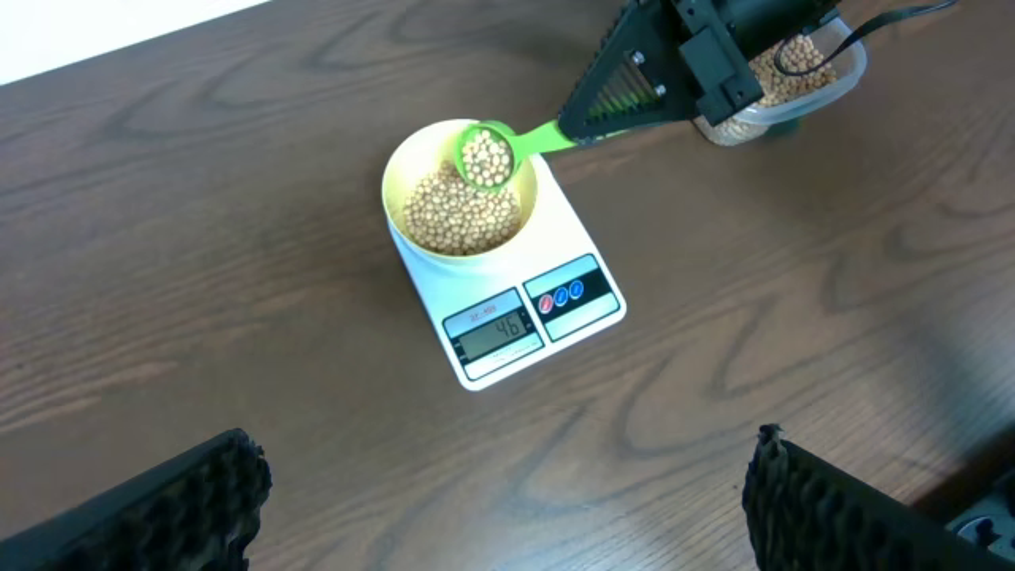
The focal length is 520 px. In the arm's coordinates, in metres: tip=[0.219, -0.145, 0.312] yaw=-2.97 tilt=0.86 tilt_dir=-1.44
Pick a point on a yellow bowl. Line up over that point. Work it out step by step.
Yellow bowl: at (424, 151)
Spot straight below the gripper: (486, 494)
Offset right in the image ≈ -0.060 m
Offset up in the image ≈ 0.253 m
Image right, in the arm's axes = (cos(yaw), sin(yaw)) = (cos(-2.97), sin(-2.97)) = (-0.985, -0.171)
Image up, in the arm's axes = (-sin(yaw), cos(yaw)) = (0.171, -0.985)
Move = offset right × image right + offset up × image up = -0.060 × (-0.985, -0.171) + 0.253 × (0.171, -0.985) = (0.102, -0.239) m
New position = tip + move = (0.219, -0.145) + (0.102, -0.239) = (0.321, -0.384) m
Length of the move = √(0.102² + (-0.239)²) = 0.260 m
Already lined up (within 0.02 m)? 0.260 ≥ 0.02, so no
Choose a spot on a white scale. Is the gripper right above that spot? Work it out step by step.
White scale: at (516, 308)
Spot straight below the gripper: (486, 494)
Offset right in the image ≈ 0.018 m
Offset up in the image ≈ 0.141 m
Image right, in the arm's axes = (cos(yaw), sin(yaw)) = (cos(-2.97), sin(-2.97)) = (-0.985, -0.171)
Image up, in the arm's axes = (-sin(yaw), cos(yaw)) = (0.171, -0.985)
Move = offset right × image right + offset up × image up = 0.018 × (-0.985, -0.171) + 0.141 × (0.171, -0.985) = (0.006, -0.142) m
New position = tip + move = (0.219, -0.145) + (0.006, -0.142) = (0.225, -0.287) m
Length of the move = √(0.006² + (-0.142)²) = 0.142 m
Lined up (within 0.02 m)? 0.142 ≥ 0.02, so no
